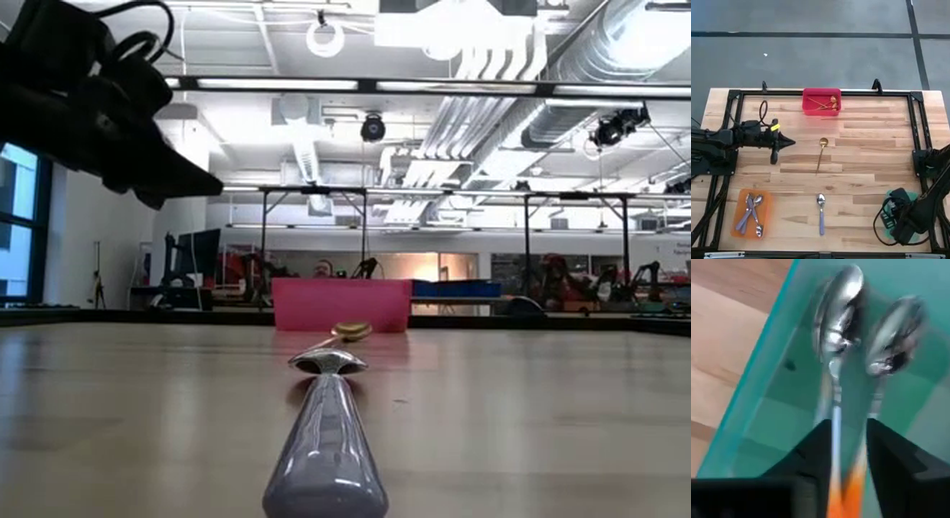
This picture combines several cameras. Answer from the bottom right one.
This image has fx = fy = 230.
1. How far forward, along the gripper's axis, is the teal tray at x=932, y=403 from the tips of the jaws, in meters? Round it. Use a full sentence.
The gripper's remaining advance to be level with the teal tray at x=932, y=403 is 0.07 m.
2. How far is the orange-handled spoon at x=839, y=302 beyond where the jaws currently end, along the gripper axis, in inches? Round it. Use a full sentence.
Moving straight along its axis, the tool tip reaches the level of the orange-handled spoon at x=839, y=302 after 2 in.
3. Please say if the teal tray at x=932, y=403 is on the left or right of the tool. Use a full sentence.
With respect to the fingers, the teal tray at x=932, y=403 is located on the right.
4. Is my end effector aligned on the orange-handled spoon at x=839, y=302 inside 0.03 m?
No.
